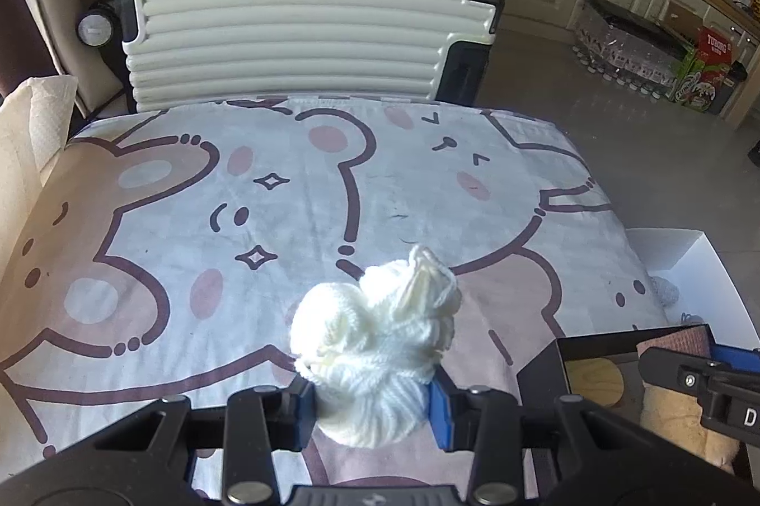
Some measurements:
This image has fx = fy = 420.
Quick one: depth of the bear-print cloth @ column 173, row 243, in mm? It's about 368 millimetres away.
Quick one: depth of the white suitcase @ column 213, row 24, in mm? It's about 405 millimetres away.
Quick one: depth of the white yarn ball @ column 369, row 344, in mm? It's about 130 millimetres away.
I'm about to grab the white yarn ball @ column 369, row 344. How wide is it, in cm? 5.1 centimetres or so.
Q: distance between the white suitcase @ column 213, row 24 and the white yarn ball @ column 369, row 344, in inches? About 18.2 inches.
